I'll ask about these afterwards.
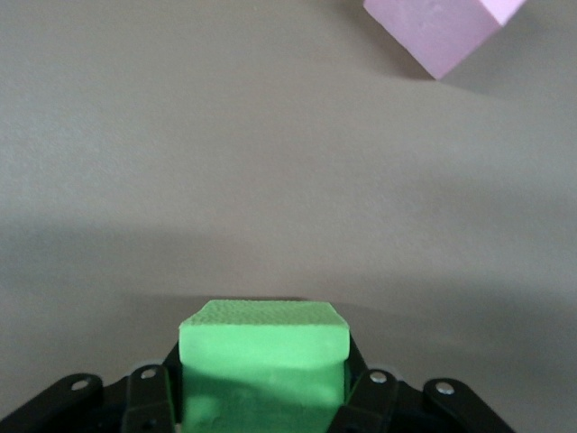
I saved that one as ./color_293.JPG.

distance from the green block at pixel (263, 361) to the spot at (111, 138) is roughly 0.15 meters
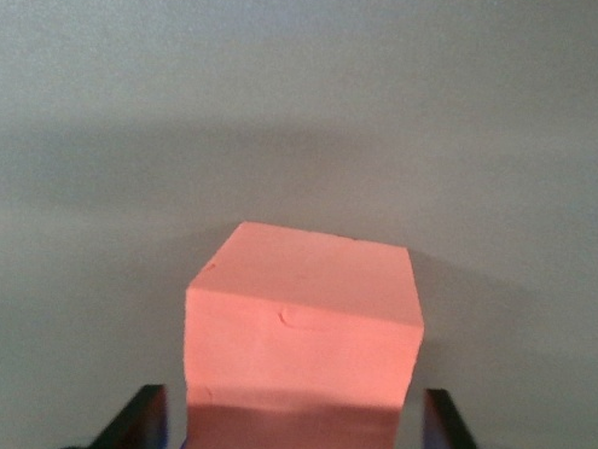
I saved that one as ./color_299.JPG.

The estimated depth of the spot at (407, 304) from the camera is 0.13 meters.
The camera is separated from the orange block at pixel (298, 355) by 0.12 meters.
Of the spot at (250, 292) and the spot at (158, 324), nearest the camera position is the spot at (250, 292).
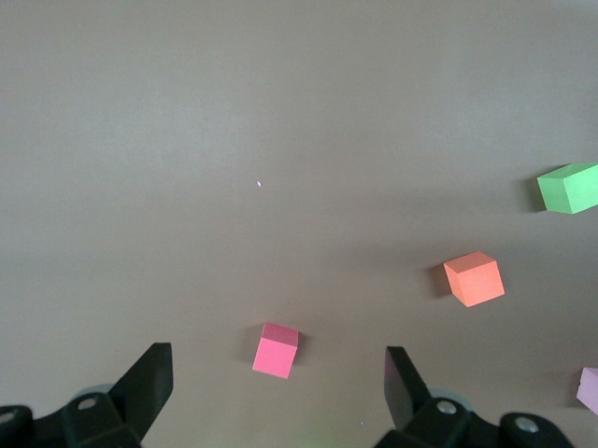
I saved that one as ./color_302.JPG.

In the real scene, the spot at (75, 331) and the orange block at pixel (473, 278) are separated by 0.67 meters, point to point.
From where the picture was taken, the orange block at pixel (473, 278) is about 0.55 meters away.
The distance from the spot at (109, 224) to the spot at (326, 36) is 0.46 meters.
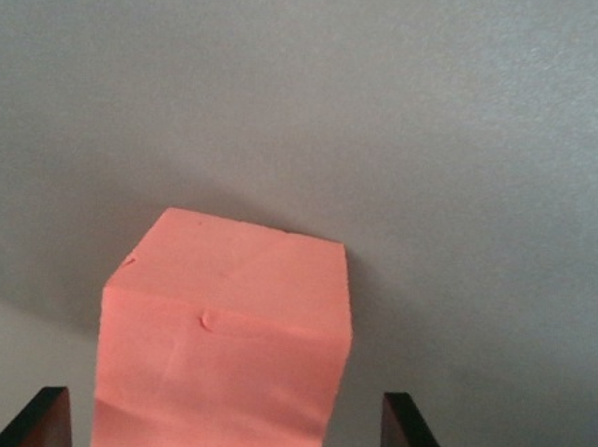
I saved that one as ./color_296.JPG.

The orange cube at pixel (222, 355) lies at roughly 0.12 meters from the camera.
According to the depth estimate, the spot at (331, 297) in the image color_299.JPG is 0.12 meters from the camera.
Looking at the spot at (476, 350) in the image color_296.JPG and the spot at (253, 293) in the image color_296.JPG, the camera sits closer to the spot at (253, 293) in the image color_296.JPG.
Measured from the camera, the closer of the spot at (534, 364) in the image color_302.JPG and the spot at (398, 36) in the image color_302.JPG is the spot at (398, 36) in the image color_302.JPG.
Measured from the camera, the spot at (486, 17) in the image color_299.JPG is 0.14 meters away.
